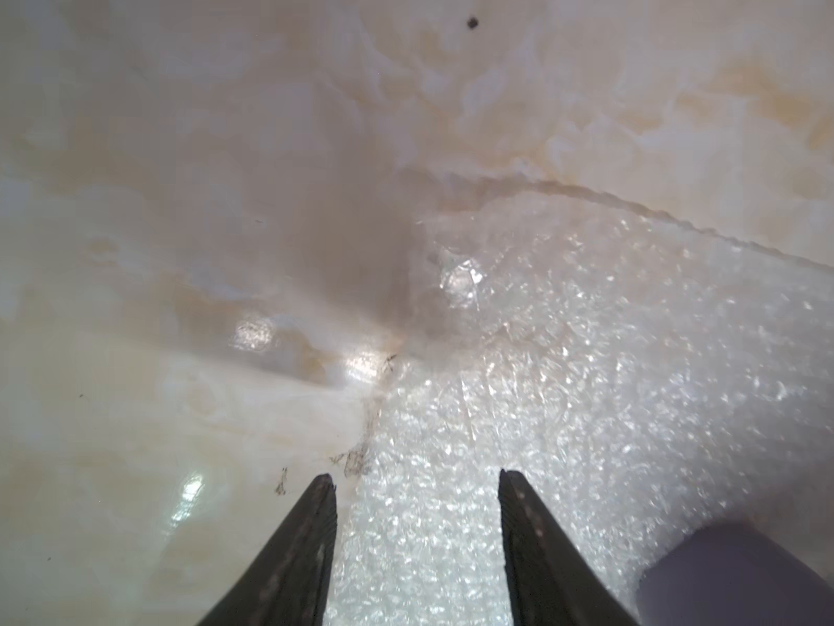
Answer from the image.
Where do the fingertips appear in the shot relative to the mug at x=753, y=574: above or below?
above
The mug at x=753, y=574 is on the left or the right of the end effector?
right
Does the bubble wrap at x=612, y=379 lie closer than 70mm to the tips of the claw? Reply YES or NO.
NO
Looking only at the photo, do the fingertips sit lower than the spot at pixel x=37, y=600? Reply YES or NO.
NO
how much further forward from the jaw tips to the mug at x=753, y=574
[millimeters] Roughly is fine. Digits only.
21
